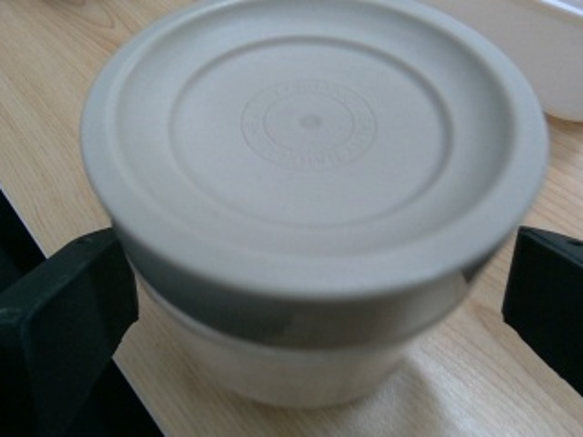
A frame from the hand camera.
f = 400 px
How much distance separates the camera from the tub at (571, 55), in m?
0.162 meters

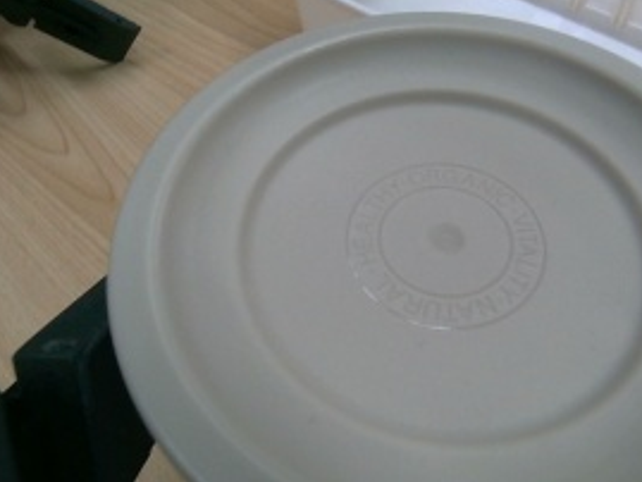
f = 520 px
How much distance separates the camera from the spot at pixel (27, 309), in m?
0.192 meters

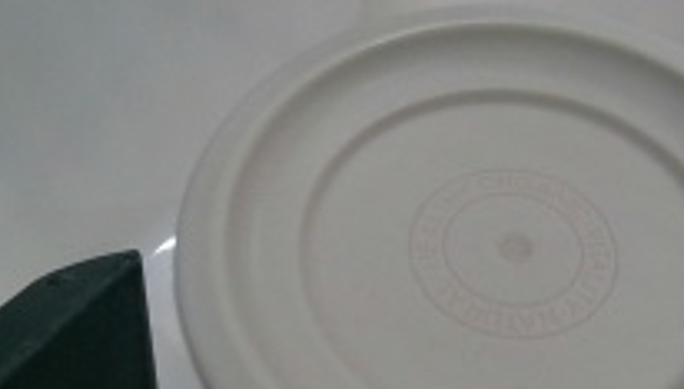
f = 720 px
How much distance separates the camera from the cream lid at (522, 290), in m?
0.083 meters

